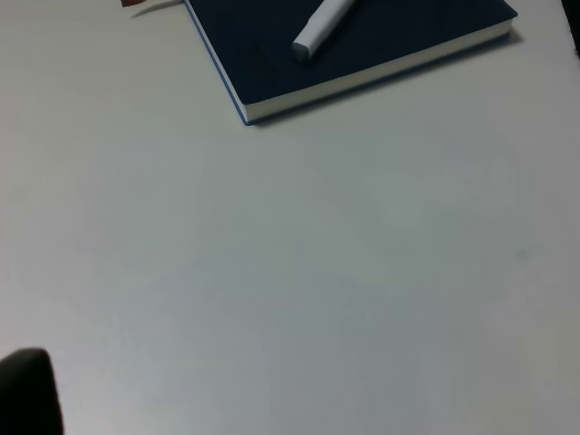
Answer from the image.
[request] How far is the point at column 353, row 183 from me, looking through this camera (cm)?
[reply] 43.3
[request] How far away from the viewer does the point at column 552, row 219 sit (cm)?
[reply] 41.5
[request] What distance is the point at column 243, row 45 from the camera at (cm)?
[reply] 47.7
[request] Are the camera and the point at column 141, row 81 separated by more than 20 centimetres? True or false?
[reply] True
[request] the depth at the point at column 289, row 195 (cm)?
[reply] 43.0
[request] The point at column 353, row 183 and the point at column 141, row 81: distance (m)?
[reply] 0.174
